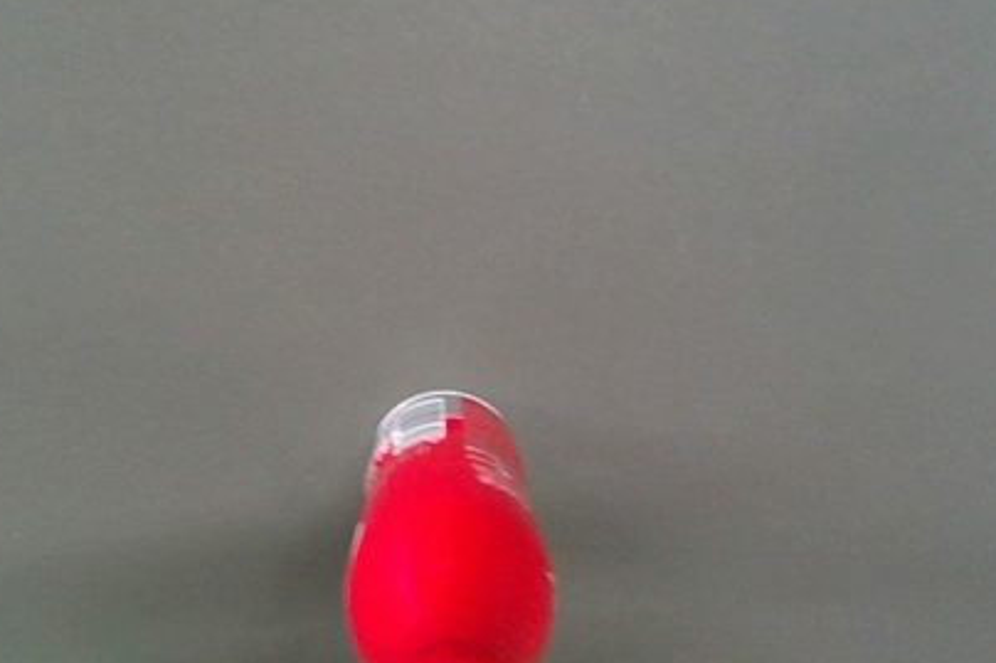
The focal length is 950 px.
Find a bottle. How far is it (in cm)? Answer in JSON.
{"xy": [452, 575], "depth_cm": 21.8}
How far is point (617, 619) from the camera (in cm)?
36.0
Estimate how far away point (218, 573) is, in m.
0.343
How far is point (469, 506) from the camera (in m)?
0.240
